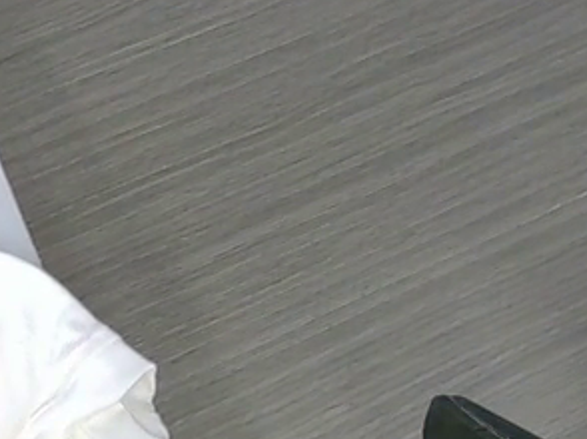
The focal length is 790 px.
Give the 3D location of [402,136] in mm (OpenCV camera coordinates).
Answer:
(52, -39, 398)

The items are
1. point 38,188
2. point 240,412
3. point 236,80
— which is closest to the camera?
point 240,412

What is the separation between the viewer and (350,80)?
15.98 inches

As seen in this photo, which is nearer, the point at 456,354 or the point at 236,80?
the point at 456,354

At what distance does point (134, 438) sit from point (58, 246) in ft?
0.521

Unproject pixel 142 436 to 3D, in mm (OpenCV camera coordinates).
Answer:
(-46, 67, 234)

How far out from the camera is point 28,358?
0.233 metres

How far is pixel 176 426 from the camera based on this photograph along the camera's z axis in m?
0.344

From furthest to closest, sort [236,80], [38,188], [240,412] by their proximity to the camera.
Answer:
[236,80] > [38,188] > [240,412]

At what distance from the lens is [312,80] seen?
0.405m

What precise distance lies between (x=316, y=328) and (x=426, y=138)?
4.32 inches

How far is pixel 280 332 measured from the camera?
1.185 ft

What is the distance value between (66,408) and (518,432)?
15.2 centimetres

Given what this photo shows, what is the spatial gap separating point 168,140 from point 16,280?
16.0cm

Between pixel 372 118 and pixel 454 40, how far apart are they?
0.060 meters

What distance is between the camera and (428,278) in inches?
14.76

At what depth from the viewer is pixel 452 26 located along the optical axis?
1.377 ft

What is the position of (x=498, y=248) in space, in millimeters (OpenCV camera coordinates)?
(96, 15, 382)

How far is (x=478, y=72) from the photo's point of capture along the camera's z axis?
412 millimetres

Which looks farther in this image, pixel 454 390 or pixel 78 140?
pixel 78 140

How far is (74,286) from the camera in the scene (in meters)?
0.362

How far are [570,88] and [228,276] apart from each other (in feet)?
0.638
